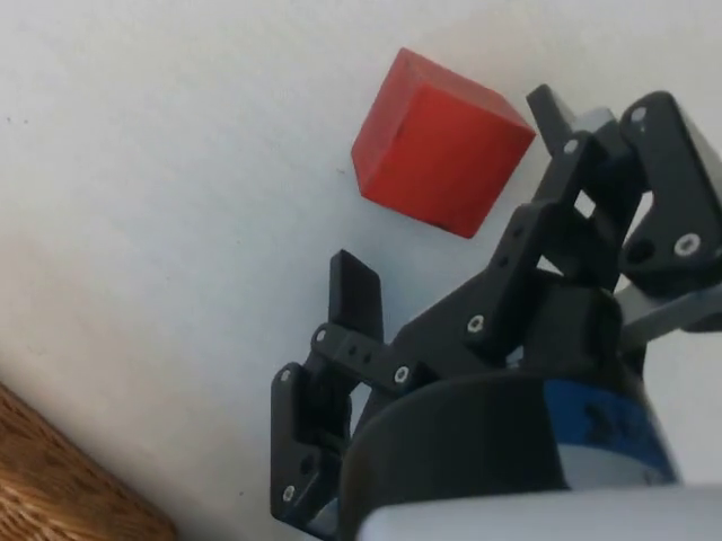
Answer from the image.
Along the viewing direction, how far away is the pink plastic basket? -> I don't see a pink plastic basket.
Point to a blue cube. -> No blue cube in view, so I can't say.
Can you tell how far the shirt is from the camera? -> I can't spot any shirt.
